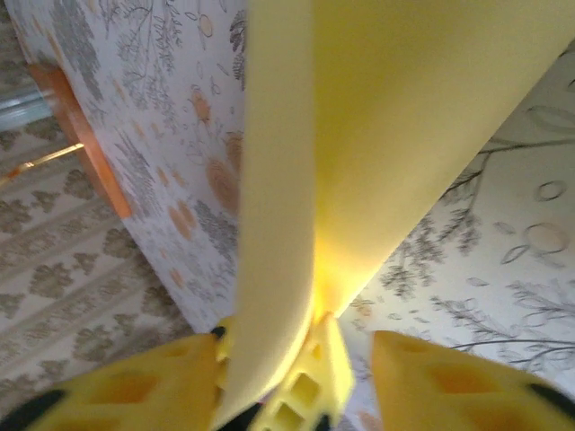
The photo places the paper at [360, 136] at a depth of 99 mm.
Measured point to point, the spot at [110, 210] and the paper at [360, 136] are 730 mm apart.
The spot at [110, 210] is at a depth of 716 mm.
The spot at [93, 237] lies at roughly 692 mm from the camera.
Between the spot at [77, 77] and the spot at [355, 39], the object deeper in the scene is the spot at [77, 77].
In camera coordinates, the spot at [473, 259] has a depth of 108 mm.
